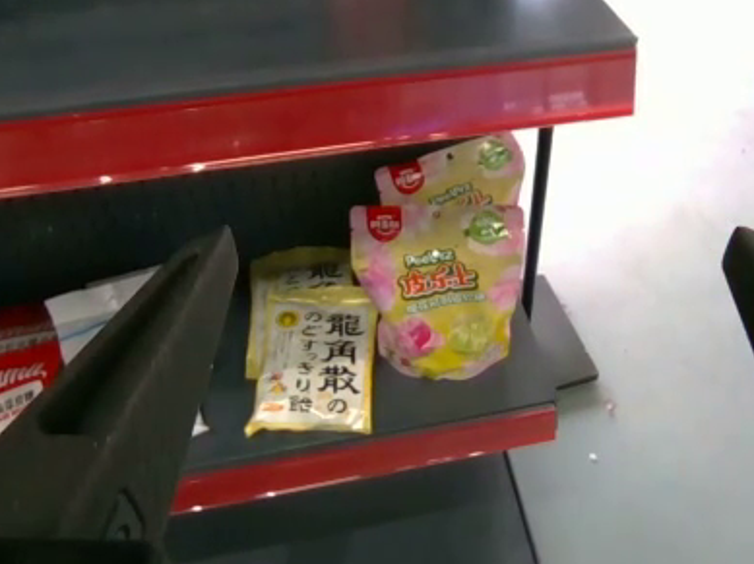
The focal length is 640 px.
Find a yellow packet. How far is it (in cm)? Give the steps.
Pixel: (314, 340)
Edge pixels: (266, 359), (372, 365)
Span in pixels = √((372 − 266)² + (365 − 359)²) = 106 px
Real span ≈ 12.0 cm
Distance = focal length × real span ÷ span in pixels = 640 × 12.0 ÷ 106 = 72.5 cm
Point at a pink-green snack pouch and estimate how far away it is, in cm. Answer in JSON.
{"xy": [440, 272], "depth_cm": 65.4}
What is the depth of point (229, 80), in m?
0.36
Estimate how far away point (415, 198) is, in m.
0.66
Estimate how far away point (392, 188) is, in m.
0.67
